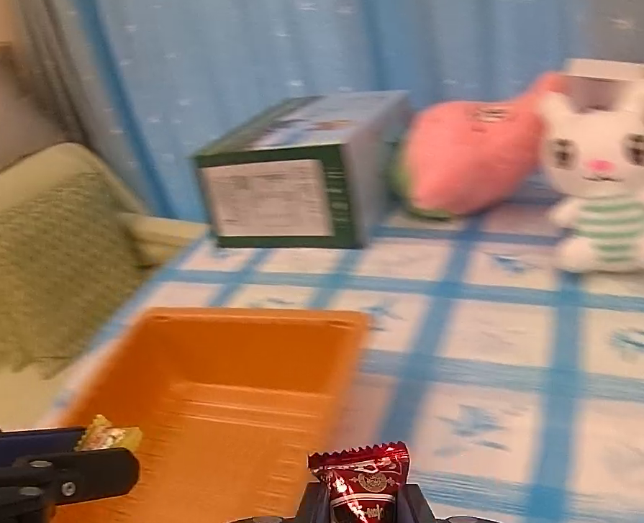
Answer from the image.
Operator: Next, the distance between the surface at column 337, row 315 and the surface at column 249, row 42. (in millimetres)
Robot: 824mm
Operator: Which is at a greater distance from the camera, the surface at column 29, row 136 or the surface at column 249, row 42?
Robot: The surface at column 29, row 136
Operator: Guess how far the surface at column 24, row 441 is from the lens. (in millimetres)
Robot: 189mm
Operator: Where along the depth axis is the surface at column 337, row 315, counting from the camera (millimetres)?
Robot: 406mm
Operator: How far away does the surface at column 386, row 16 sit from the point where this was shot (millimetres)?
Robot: 868mm
